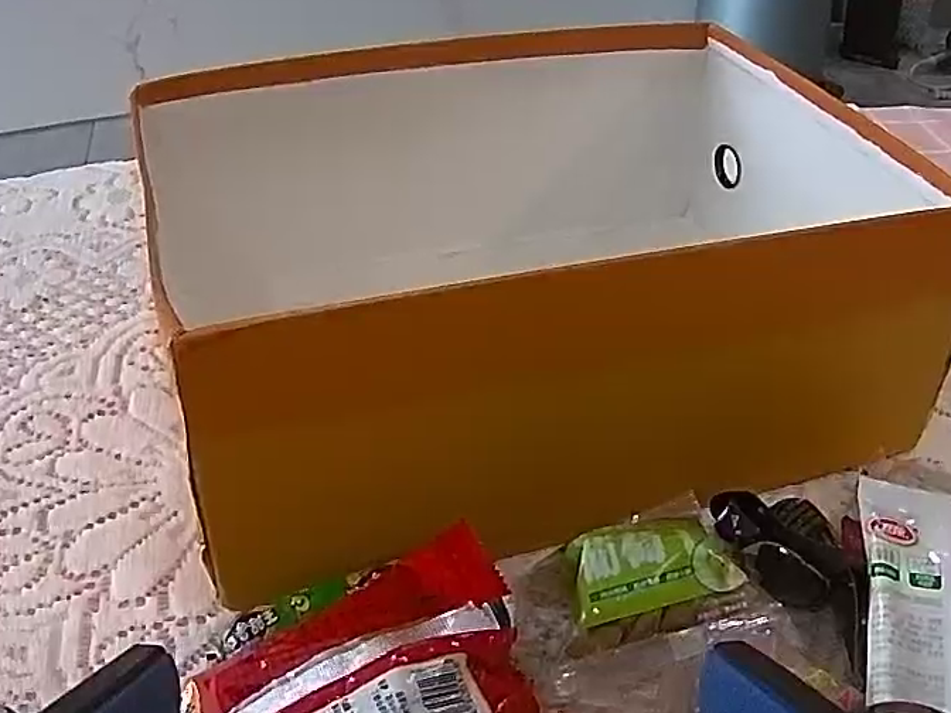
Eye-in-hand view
The green biscuit packet near (x=641, y=566) length in cm? Roughly is fine.
5
I'd like the distance from the camera to the orange box near (x=522, y=286). Use cm. Roughly is fine.
30
Can you estimate how wide the green biscuit packet near (x=641, y=566) actually is in cm? Roughly is fine.
3
